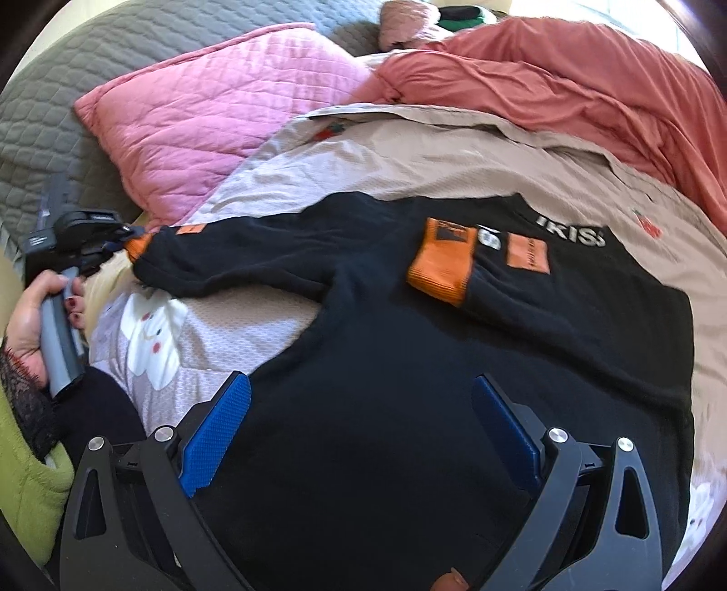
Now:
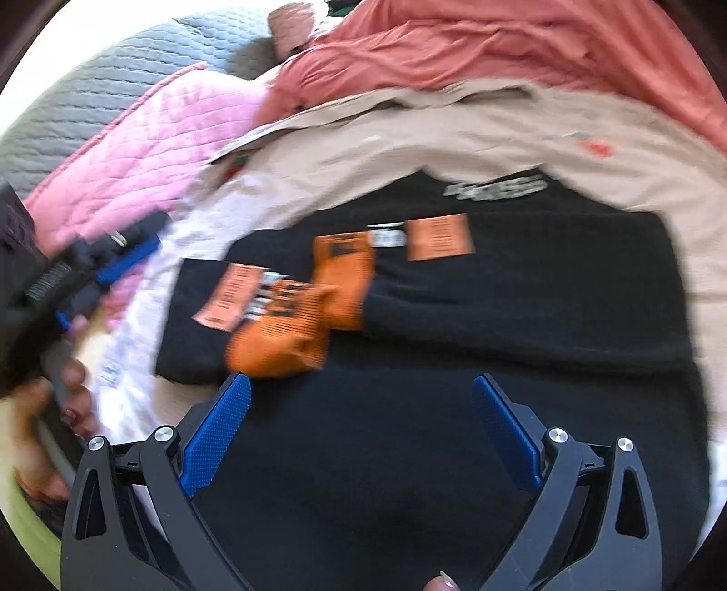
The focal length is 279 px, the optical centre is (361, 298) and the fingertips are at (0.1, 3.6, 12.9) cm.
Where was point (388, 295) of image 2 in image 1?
[489, 284]
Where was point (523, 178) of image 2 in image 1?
[592, 231]
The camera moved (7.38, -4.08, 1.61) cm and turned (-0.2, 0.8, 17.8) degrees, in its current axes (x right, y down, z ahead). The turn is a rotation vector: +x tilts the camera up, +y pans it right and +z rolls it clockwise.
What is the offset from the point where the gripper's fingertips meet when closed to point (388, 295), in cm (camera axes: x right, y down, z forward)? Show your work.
Match in image 1: (489, 284)
Lens distortion: too large to triangulate
Depth by eye: about 19.2 cm
Right of the camera = (x - centre x) * depth / focal length = (388 - 361) * 19.2 / 279 = 1.9 cm
Down from the camera = (y - centre y) * depth / focal length = (295 - 298) * 19.2 / 279 = -0.2 cm
Offset = (right, down, depth) - fingertips = (1.9, -0.2, 19.2) - (0.1, 3.6, 12.9) = (1.8, -3.8, 6.3) cm
Is that point where the fingertips would close? no
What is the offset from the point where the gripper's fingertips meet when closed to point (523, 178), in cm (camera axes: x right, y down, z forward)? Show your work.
Match in image 1: (592, 231)
Lens distortion: too large to triangulate
Depth by eye: about 21.5 cm
Right of the camera: about 15.5 cm
Down from the camera: about -11.5 cm
Offset = (right, down, depth) - fingertips = (15.5, -11.5, 21.5) - (0.1, 3.6, 12.9) = (15.4, -15.1, 8.6) cm
Is that point where the fingertips would close? no
